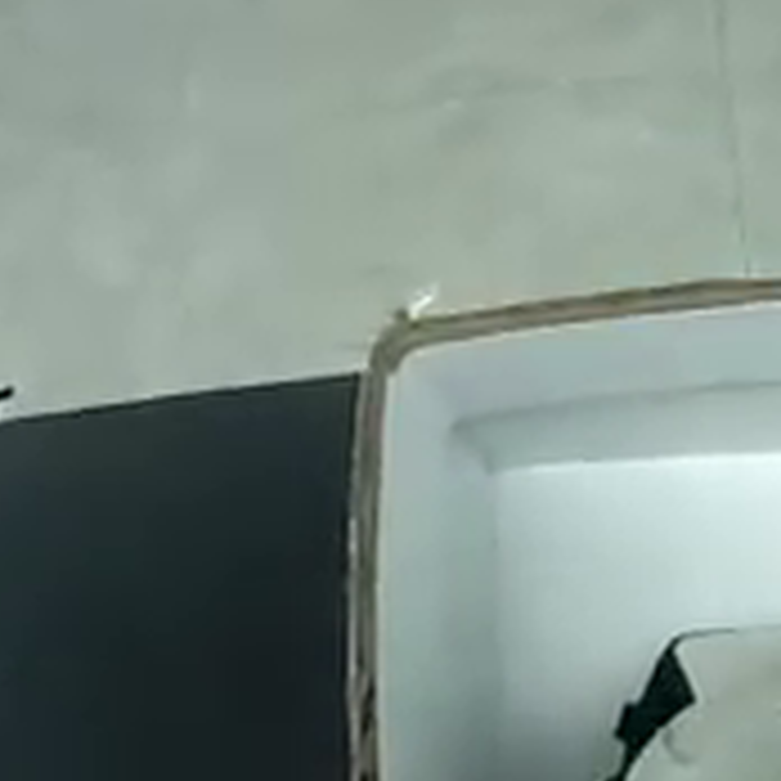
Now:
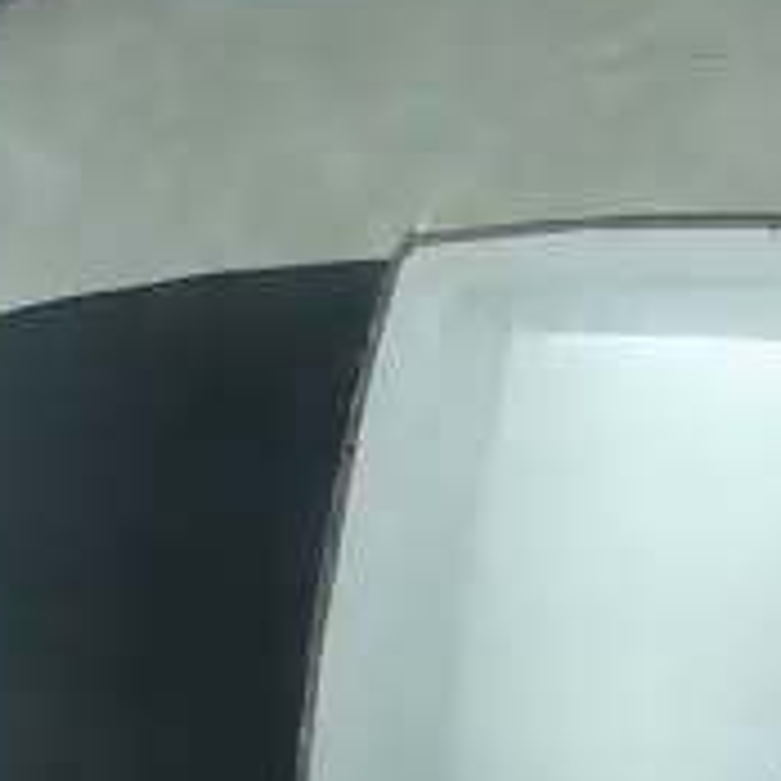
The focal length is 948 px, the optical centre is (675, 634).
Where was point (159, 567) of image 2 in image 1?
out of view
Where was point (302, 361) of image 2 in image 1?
[189, 549]
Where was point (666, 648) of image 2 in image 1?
out of view
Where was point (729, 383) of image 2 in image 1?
out of view
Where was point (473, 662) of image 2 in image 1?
out of view
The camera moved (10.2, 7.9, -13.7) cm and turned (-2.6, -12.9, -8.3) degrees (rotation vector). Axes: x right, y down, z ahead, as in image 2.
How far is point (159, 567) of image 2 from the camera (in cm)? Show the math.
Match in image 1: out of view, so can't triangulate
Depth: about 44.6 cm
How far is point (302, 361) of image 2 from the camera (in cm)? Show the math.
Match in image 1: (189, 549)
Lens distortion: too large to triangulate
Depth: about 43.2 cm
